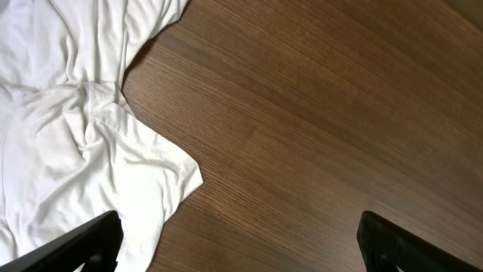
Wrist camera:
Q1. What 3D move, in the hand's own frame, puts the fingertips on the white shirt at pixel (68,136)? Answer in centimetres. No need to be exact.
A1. left: 15 cm; down: 2 cm; forward: 12 cm

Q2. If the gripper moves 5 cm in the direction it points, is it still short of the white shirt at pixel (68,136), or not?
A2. yes

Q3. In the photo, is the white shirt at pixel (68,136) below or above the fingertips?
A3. above

